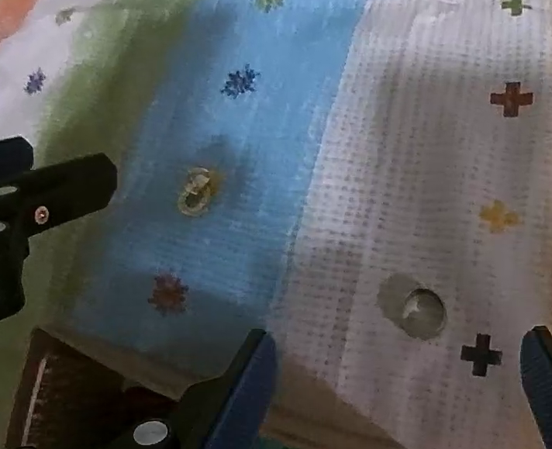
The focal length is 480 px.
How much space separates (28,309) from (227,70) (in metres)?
0.175

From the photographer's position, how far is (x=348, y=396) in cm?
17.9

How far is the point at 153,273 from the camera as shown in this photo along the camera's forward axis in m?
0.229

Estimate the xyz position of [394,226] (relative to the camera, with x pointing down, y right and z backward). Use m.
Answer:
(0.001, 0.049, -0.193)

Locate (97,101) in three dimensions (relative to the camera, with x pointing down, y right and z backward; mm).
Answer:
(-76, -119, -287)

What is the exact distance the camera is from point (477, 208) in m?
0.181

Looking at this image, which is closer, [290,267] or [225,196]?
[290,267]

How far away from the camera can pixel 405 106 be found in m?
0.209

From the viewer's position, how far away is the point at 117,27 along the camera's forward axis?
30.9 centimetres

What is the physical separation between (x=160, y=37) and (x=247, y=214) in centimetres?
14.8

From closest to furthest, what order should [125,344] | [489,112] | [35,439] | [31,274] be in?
[35,439]
[489,112]
[125,344]
[31,274]

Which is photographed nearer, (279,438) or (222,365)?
(279,438)

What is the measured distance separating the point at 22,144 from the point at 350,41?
0.548 feet

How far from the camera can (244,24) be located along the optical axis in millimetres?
266

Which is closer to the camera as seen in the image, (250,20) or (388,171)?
(388,171)

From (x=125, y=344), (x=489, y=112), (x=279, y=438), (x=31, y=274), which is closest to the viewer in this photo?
(x=279, y=438)

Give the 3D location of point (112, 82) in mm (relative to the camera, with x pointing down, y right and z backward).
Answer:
(-89, -110, -289)

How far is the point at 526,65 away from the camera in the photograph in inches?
7.62

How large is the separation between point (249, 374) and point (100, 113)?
0.231 metres

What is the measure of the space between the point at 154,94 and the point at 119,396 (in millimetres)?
166

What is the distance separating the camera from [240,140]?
23.7 cm

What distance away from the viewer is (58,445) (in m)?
0.175

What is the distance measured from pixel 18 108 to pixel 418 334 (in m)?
0.317
